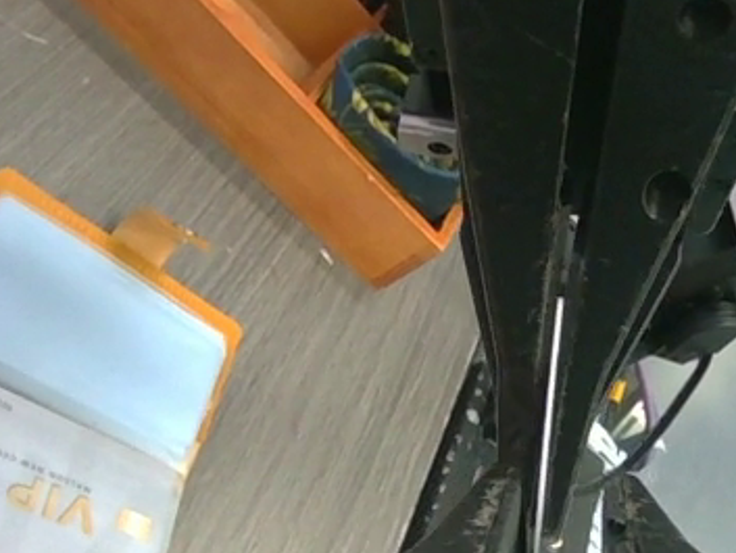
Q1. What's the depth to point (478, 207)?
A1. It's roughly 15.9 centimetres from the lens.

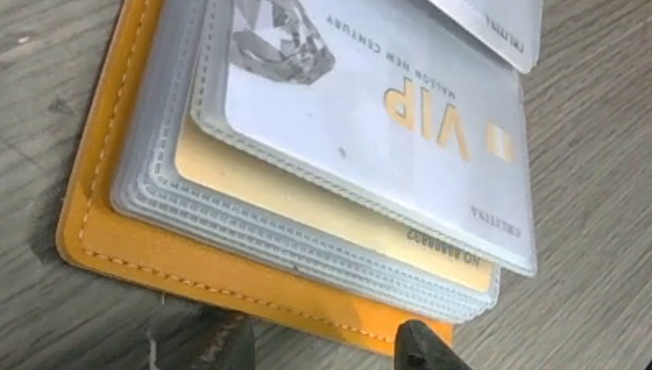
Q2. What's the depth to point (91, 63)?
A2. It's roughly 13.2 centimetres from the lens.

